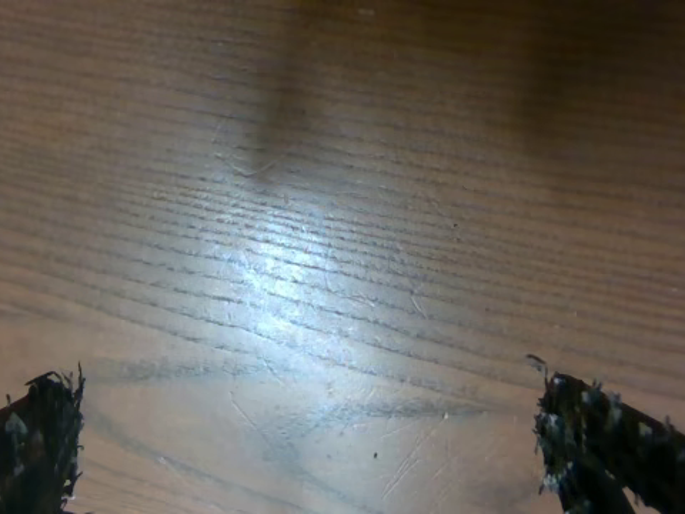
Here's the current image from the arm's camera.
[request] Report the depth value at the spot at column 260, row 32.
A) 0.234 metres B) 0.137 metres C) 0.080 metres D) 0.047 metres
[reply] B
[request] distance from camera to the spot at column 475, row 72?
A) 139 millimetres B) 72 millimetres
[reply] A
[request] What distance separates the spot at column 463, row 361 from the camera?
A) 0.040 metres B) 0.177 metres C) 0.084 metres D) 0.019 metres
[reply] B
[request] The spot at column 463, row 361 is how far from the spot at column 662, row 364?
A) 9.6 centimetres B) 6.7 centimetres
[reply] B
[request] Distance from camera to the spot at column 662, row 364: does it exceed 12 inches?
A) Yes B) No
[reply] B
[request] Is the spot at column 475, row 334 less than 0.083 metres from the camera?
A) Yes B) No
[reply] B
